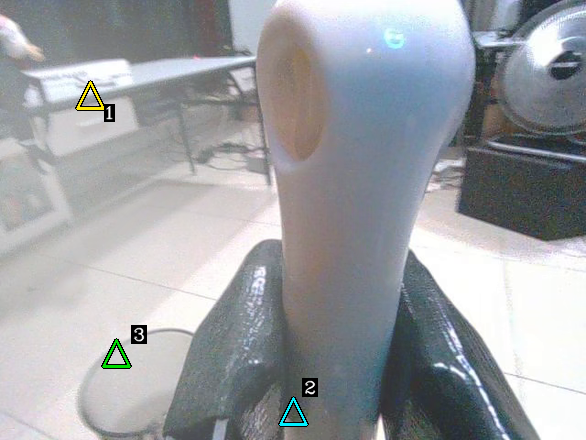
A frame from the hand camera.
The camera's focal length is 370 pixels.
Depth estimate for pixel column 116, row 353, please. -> 73.4 centimetres
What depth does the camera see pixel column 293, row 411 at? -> 7.3 centimetres
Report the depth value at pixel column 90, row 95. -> 102.9 centimetres
